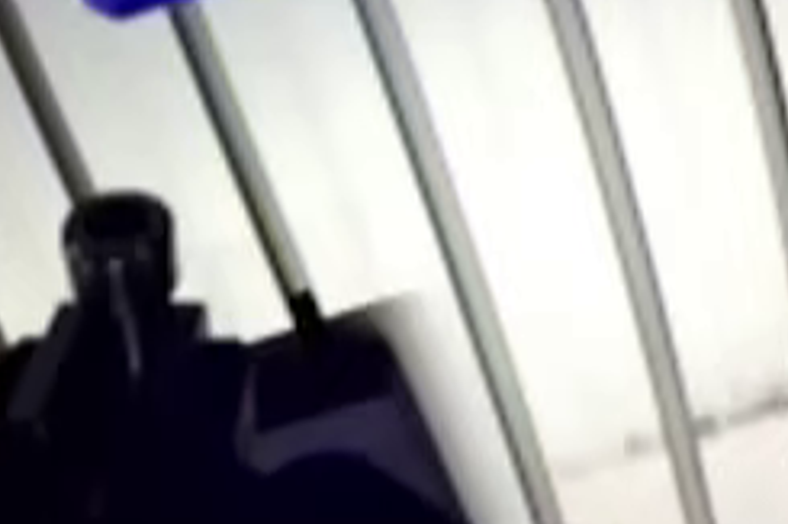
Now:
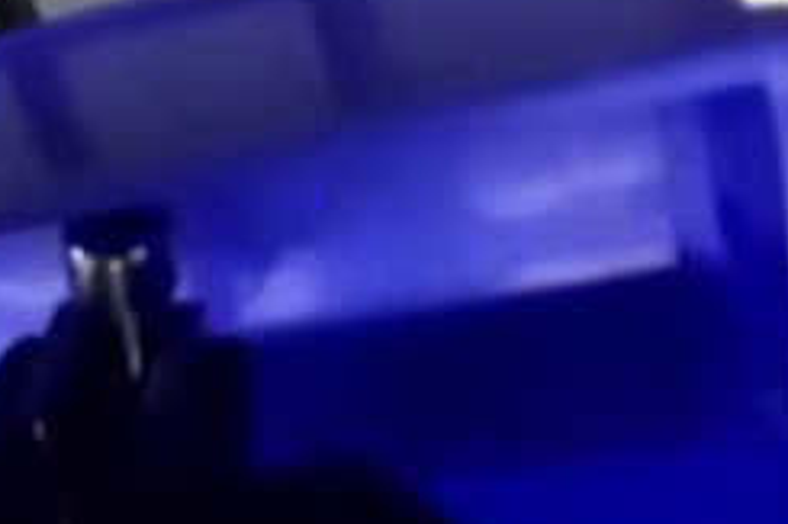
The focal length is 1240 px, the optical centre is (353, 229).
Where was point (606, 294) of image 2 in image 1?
out of view
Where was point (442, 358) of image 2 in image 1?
out of view
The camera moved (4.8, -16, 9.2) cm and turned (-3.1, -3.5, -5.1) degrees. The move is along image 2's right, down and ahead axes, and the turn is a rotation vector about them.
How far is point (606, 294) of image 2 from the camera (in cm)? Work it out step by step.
In image 1: out of view, so can't triangulate
Estimated depth ~ 18.7 cm
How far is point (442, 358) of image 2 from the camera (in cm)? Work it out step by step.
In image 1: out of view, so can't triangulate
Estimated depth ~ 19.6 cm
